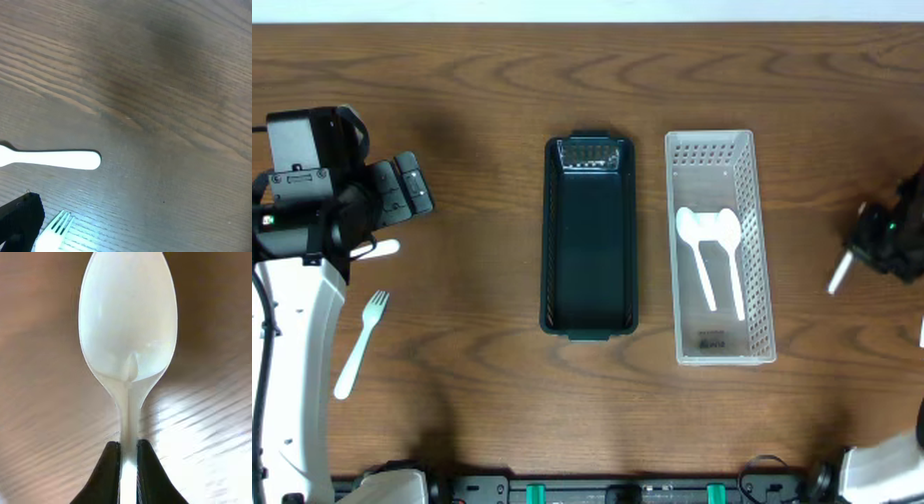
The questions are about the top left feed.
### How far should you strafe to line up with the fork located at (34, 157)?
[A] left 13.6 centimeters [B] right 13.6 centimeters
[A]

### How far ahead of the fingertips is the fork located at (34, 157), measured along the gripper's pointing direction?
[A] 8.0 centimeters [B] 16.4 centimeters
[B]

